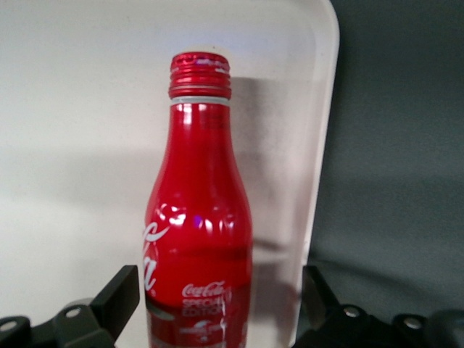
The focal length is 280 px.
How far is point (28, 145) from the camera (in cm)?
18.4
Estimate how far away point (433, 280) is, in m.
0.153
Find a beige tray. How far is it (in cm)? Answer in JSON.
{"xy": [80, 109], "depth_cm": 17.6}
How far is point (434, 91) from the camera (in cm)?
14.5
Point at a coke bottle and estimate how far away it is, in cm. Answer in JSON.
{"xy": [199, 240], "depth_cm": 11.2}
